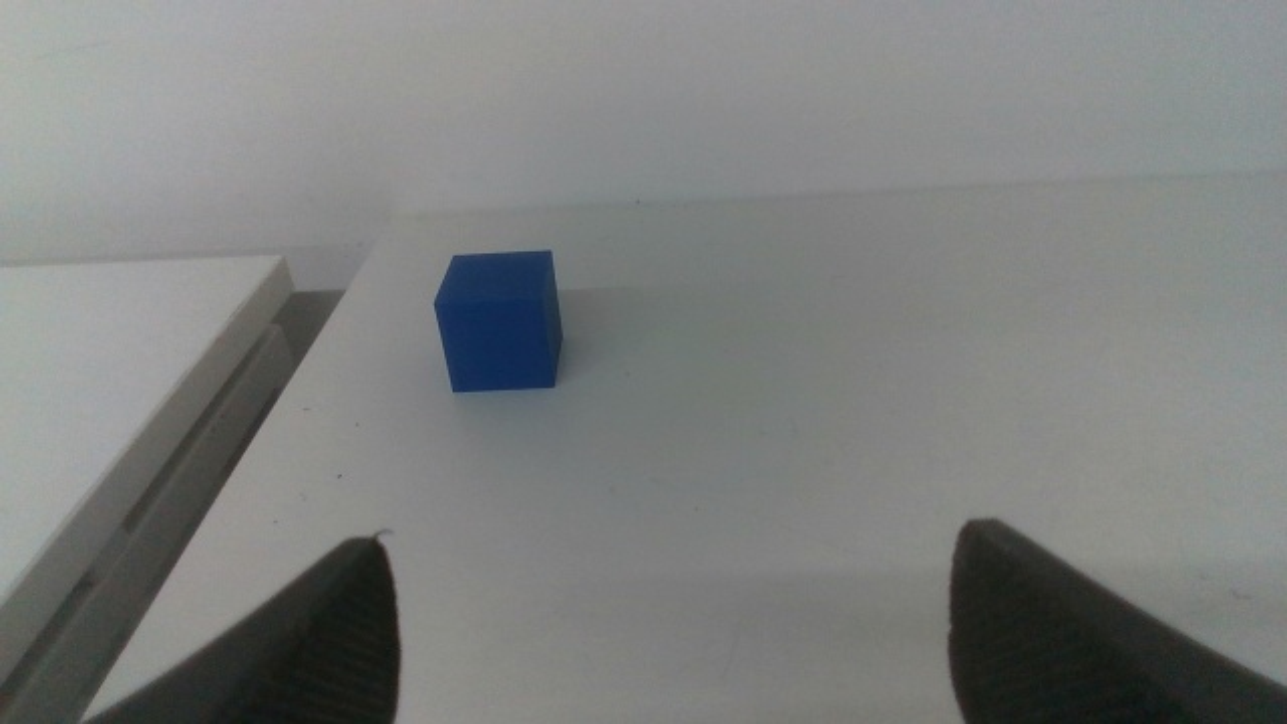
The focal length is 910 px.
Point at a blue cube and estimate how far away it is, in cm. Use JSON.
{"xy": [499, 320], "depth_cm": 41.0}
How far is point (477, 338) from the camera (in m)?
0.42
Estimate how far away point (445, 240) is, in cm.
59.2
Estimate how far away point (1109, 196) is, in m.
0.59
